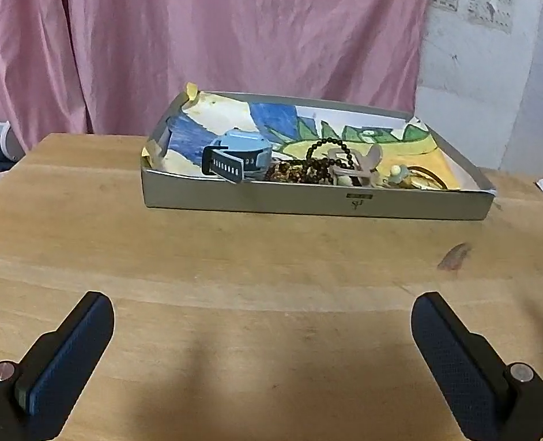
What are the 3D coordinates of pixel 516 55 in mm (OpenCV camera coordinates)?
(836, -532, 882)

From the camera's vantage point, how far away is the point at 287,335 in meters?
0.20

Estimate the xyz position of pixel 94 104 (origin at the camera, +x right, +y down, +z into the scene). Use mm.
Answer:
(-444, -287, 776)

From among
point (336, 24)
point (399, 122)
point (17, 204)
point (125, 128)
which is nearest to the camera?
point (17, 204)

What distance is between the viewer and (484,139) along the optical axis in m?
1.06

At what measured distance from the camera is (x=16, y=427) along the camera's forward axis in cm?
4.6

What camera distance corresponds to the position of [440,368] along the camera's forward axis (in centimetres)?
8.6

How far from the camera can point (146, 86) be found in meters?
0.87

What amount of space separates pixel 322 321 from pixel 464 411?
15.0cm

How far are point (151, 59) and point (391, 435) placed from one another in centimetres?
95.0

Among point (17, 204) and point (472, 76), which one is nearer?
point (17, 204)

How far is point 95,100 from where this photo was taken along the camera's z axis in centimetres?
77.4

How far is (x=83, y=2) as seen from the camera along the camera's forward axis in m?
0.63

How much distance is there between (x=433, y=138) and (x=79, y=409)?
493mm

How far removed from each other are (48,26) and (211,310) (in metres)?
0.80

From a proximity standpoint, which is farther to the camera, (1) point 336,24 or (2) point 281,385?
(1) point 336,24

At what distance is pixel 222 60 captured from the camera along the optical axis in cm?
84.4

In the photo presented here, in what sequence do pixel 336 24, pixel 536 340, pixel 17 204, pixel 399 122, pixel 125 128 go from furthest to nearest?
pixel 125 128 > pixel 336 24 > pixel 399 122 > pixel 17 204 > pixel 536 340

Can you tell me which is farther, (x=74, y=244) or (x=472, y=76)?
(x=472, y=76)

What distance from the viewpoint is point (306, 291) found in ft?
0.78

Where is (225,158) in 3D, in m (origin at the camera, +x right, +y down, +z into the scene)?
(-0.036, -0.047, 0.269)

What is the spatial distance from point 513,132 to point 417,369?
48.41 inches

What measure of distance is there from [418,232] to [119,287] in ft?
0.84
